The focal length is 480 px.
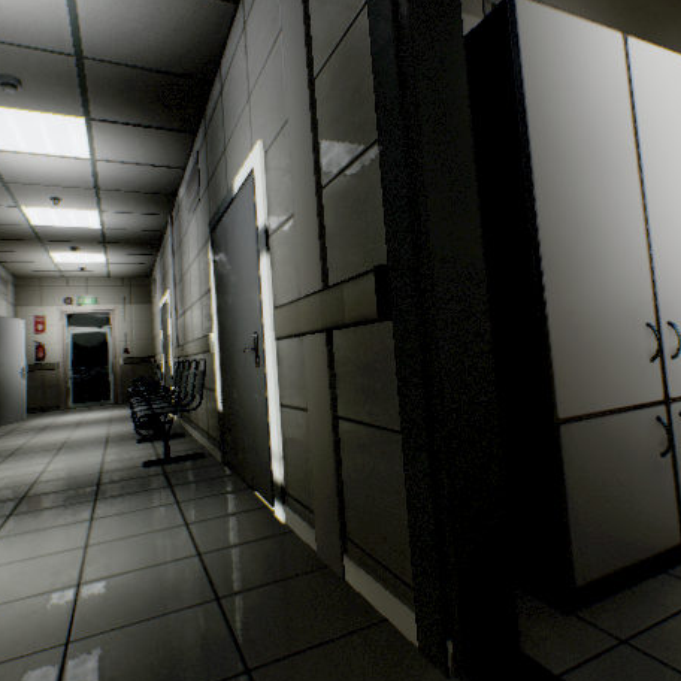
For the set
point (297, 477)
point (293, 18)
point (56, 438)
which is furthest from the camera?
point (56, 438)

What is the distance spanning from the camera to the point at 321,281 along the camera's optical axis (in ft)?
6.63

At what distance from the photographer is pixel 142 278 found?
13.1 metres

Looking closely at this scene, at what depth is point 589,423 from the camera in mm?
1612

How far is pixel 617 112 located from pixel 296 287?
1575mm

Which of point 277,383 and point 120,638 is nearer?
point 120,638

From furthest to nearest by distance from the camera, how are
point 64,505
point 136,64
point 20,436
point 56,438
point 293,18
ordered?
point 20,436
point 56,438
point 136,64
point 64,505
point 293,18

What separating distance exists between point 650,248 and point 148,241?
8.98 metres

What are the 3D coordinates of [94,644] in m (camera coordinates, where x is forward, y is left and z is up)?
(1.71, 0.82, -1.02)

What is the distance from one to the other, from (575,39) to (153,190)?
5983 millimetres

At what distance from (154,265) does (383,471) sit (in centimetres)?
1107

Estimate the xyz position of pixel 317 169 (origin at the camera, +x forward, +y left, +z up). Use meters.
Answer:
(2.03, 0.10, 0.74)

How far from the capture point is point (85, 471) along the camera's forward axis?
181 inches

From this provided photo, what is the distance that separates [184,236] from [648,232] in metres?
5.66

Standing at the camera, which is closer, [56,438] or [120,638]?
[120,638]

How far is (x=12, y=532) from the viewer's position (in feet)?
9.82

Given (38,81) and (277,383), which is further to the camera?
(38,81)

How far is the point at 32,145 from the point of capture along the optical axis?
503cm

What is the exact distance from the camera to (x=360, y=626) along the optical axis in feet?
5.41

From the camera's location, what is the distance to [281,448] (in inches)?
108

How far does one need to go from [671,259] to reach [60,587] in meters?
2.92

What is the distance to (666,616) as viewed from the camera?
153cm

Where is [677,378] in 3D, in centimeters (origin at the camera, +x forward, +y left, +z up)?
(183, -133, -15)
